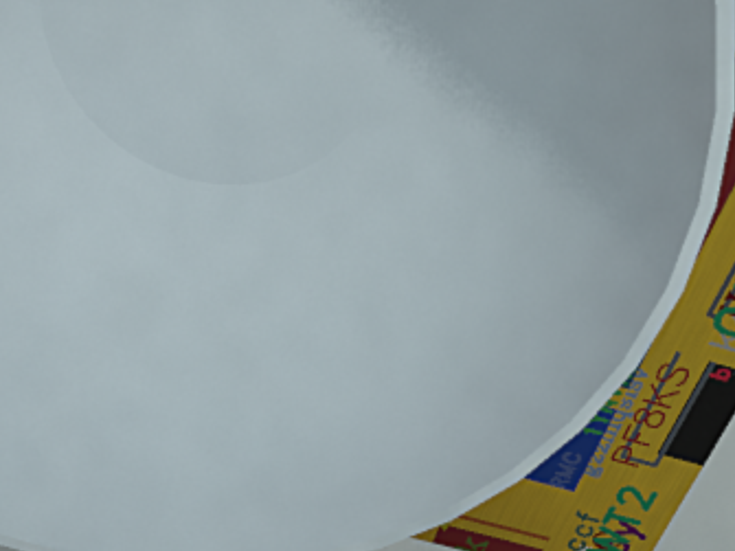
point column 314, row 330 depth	24.1 cm
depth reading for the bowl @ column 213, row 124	23.9 cm
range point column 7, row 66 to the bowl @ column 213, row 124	4.8 cm
